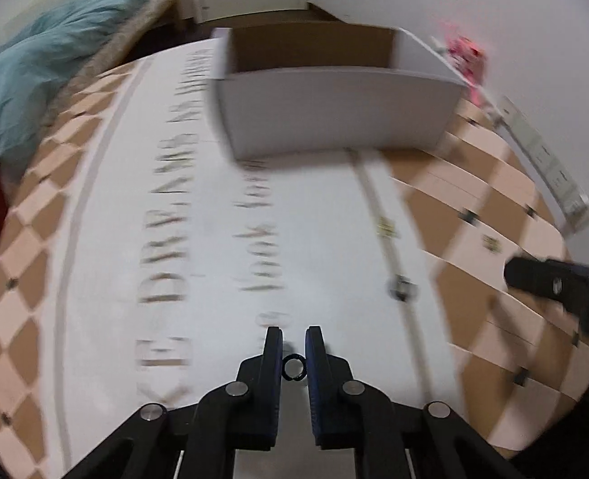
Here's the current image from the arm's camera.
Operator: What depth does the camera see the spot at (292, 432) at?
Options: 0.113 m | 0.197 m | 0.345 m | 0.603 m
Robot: 0.113 m
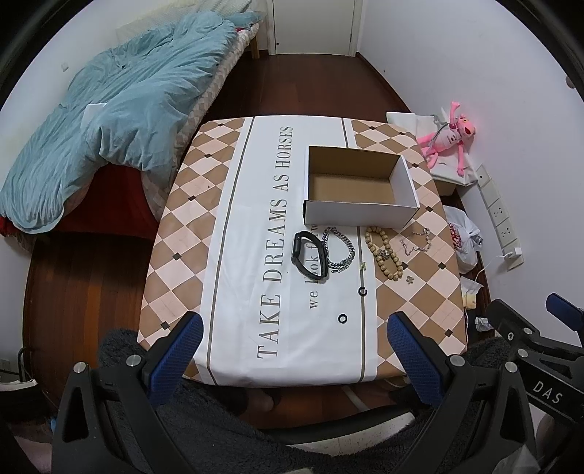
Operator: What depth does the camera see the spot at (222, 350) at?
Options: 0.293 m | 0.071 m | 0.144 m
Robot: 0.293 m
